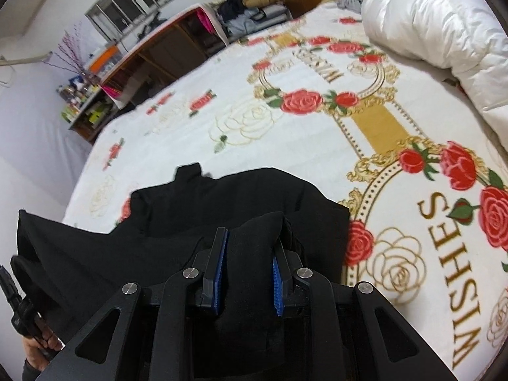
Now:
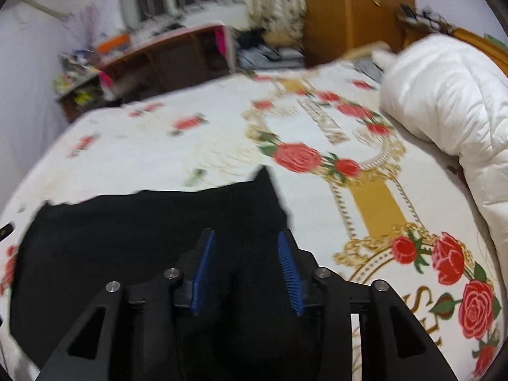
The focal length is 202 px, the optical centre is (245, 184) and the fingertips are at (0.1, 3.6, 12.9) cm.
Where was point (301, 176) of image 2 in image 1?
[307, 116]
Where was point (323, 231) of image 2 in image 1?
[336, 156]
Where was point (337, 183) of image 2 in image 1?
[339, 115]
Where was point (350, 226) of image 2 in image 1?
[357, 148]
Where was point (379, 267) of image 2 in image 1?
[389, 178]
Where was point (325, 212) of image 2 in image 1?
[334, 140]
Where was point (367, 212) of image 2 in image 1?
[371, 133]
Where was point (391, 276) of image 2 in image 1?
[403, 185]
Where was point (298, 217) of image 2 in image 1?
[312, 150]
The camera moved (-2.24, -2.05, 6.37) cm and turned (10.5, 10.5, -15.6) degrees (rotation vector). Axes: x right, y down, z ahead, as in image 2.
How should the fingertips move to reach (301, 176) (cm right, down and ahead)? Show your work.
Same point in image 1: (307, 116)
Lens distortion: too large to triangulate
Estimated depth ≈ 34.8 cm
Right of the camera ≈ 9.8 cm
Down from the camera ≈ -1.5 cm
From the fingertips = (right, down, depth) - fingertips = (9.8, -1.5, 34.8) - (0.1, 3.6, 12.9) = (9.7, -5.1, 21.9) cm
Between the fingers? no
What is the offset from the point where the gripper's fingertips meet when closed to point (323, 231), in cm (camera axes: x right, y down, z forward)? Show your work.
Same point in image 1: (336, 156)
Lens distortion: too large to triangulate
Estimated depth ≈ 26.7 cm
Right of the camera ≈ 11.1 cm
Down from the camera ≈ 6.7 cm
From the fingertips = (right, down, depth) - fingertips = (11.1, 6.7, 26.7) - (0.1, 3.6, 12.9) = (11.0, 3.1, 13.8) cm
Between the fingers? no
